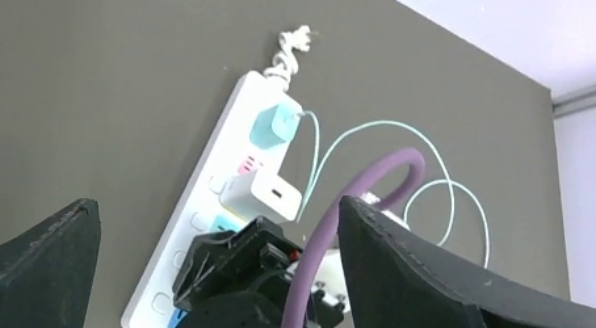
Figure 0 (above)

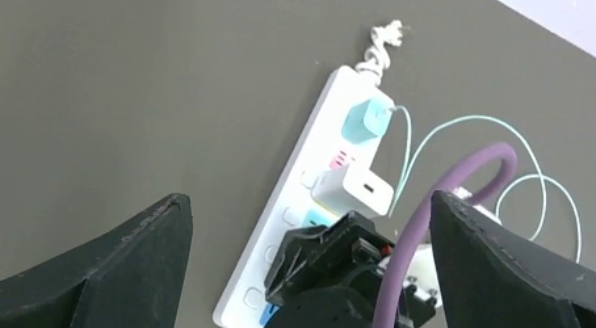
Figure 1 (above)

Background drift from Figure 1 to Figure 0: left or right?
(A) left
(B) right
A
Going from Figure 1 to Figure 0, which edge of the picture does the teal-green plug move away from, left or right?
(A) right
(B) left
A
